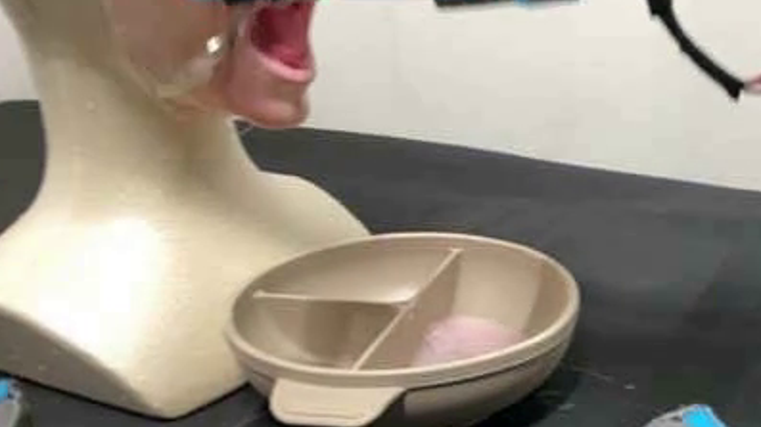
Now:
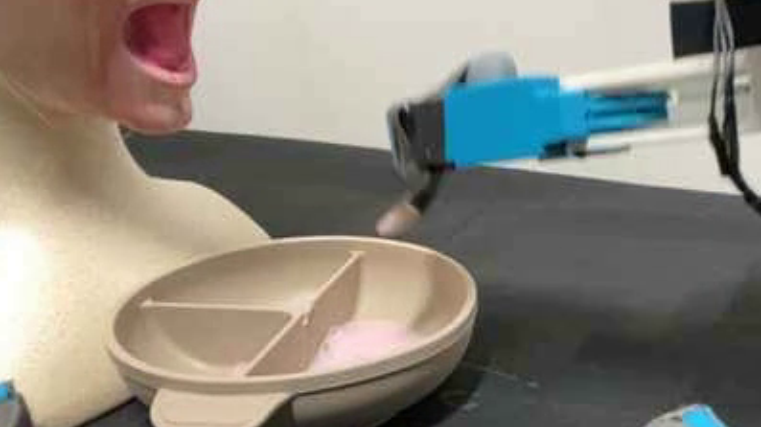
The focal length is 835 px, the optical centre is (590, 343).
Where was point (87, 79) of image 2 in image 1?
[214, 75]
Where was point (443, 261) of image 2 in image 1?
[544, 261]
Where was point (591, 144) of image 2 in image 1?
moved
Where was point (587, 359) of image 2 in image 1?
[685, 362]
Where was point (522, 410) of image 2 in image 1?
[621, 413]
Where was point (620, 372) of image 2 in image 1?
[719, 377]
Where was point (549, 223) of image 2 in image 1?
[639, 223]
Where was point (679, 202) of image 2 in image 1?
out of view
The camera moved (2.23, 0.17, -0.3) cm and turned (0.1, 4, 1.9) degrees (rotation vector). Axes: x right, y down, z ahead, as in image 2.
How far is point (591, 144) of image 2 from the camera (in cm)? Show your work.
In image 1: it moved, so can't triangulate
Depth ≈ 35.7 cm
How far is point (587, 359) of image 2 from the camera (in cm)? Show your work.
In image 1: (685, 362)
Lens distortion: small
With the camera's turn undone = (685, 362) rotated by (-0.1, -4, -1.9) degrees = (627, 361)
Disparity in x = 627 - 587 = 40 px
Pixels from centre = 627 - 590 = 37 px
Depth = (focal length × move right - pixels from centre × move ahead) / disparity = (835 × 2.23 - 37 × (-0.3)) / 40 = (1862.05 - (-11.1)) / 40 = 1873.15 / 40 = 46.8 cm
